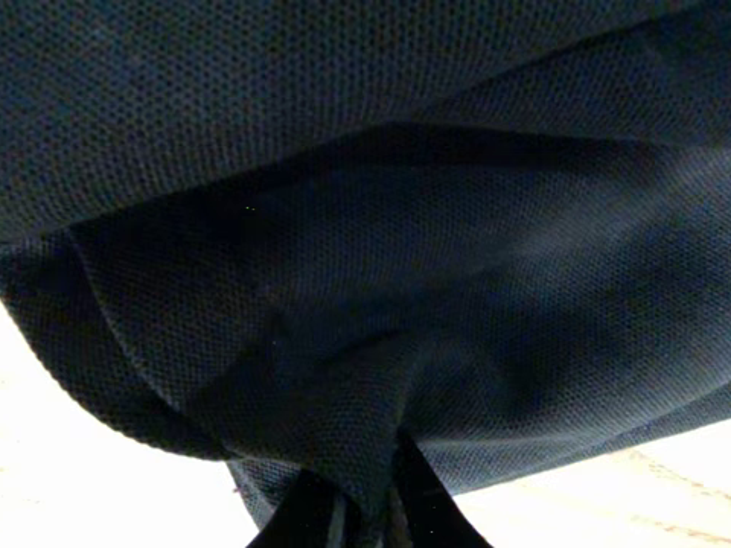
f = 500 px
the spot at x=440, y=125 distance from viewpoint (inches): 2.9
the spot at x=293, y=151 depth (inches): 2.5
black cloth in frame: yep
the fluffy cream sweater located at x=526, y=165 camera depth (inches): not found
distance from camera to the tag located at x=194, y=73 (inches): not found
